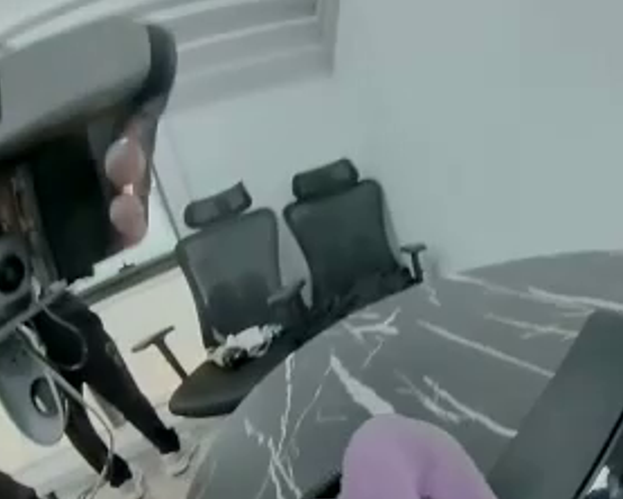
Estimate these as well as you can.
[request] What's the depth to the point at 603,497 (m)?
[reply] 0.09
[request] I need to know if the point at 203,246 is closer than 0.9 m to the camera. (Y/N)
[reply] N
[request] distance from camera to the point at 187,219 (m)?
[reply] 1.71
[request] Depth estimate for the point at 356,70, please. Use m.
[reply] 1.68
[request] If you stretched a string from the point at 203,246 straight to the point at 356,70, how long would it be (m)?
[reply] 1.13
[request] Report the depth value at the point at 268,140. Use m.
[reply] 1.90
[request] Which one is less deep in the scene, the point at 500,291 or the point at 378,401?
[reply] point at 378,401
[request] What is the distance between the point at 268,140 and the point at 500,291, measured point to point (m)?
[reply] 1.65
